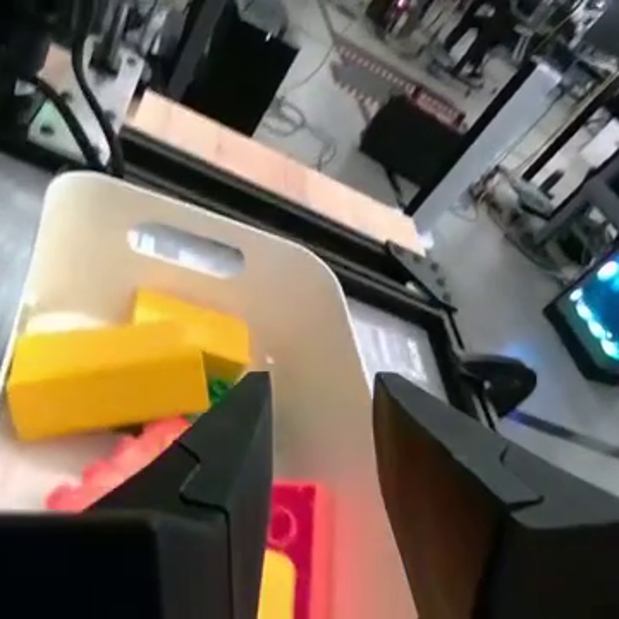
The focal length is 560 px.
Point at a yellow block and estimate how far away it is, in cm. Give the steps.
Pixel: (98, 379)
Endpoints: (99, 330), (111, 427)
Size in pixels = √((111 - 99)² + (427 - 330)²) = 98 px
True size ≈ 4.2 cm
Depth = focal length · true size / size in pixels = 560 · 4.2 / 98 = 24.0 cm
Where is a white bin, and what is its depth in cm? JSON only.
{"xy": [86, 272], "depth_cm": 26.3}
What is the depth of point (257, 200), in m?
0.435
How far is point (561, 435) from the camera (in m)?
2.156
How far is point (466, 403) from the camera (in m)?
0.392
